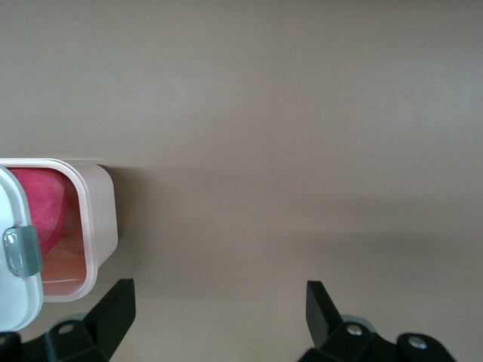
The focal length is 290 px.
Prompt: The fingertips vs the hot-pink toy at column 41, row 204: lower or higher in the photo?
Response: Lower.

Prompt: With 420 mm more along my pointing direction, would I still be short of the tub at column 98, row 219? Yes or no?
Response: No.

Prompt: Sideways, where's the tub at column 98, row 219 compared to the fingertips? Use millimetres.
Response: Left by 227 mm.

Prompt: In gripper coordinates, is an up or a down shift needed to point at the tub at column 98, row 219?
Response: Down.

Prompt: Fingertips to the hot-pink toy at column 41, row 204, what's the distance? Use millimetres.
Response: 416 mm.

